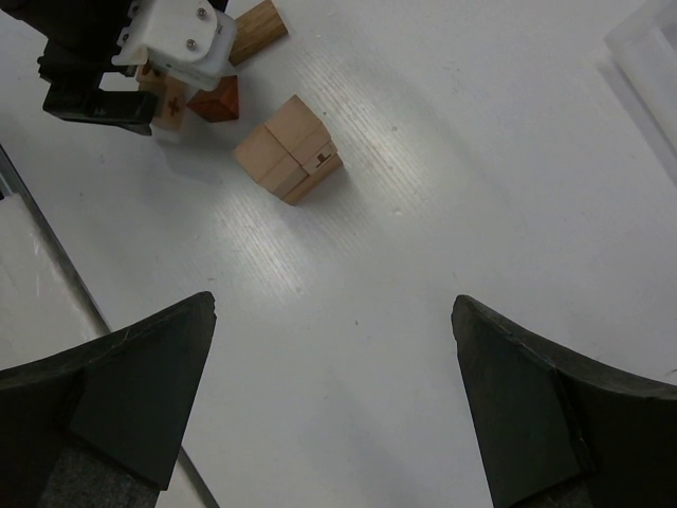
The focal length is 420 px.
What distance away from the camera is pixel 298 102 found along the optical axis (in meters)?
0.275

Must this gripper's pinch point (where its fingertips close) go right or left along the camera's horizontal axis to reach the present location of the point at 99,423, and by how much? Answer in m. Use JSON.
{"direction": "left", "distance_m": 0.045}

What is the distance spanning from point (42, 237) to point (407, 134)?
36.6 centimetres

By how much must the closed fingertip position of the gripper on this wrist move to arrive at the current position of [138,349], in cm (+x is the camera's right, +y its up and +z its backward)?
(-4.4, -0.5, 5.2)

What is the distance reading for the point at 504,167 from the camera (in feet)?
1.104

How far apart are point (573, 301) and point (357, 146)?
8.47 inches

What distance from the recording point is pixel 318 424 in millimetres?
350

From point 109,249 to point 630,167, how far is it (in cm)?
45.8

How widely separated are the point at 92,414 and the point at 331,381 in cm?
28.3

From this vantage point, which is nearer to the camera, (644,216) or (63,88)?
(63,88)

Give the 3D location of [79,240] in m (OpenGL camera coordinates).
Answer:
(-0.260, 0.011, -0.400)

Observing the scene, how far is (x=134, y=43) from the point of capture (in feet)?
0.793

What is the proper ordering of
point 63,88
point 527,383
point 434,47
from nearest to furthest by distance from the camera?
point 527,383, point 63,88, point 434,47

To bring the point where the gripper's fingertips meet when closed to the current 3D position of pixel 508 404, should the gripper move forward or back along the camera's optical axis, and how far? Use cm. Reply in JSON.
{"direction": "back", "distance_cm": 5.3}

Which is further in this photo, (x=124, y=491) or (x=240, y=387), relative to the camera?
(x=240, y=387)

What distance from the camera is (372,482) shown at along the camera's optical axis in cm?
34.0

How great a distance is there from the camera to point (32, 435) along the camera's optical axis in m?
0.066

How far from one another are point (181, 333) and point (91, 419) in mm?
43

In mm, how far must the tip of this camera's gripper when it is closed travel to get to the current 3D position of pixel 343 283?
205

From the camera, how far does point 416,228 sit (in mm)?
346

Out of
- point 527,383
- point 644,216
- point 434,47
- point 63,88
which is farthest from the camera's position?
point 434,47

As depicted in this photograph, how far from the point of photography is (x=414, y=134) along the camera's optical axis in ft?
1.150

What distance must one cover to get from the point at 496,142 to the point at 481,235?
0.254 feet

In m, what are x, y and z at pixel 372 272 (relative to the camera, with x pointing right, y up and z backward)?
(0.022, -0.017, -0.350)

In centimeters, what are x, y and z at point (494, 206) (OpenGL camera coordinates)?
(11.9, 3.7, -33.6)

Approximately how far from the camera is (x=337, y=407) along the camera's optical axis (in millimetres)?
348

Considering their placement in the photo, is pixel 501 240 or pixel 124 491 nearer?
pixel 124 491
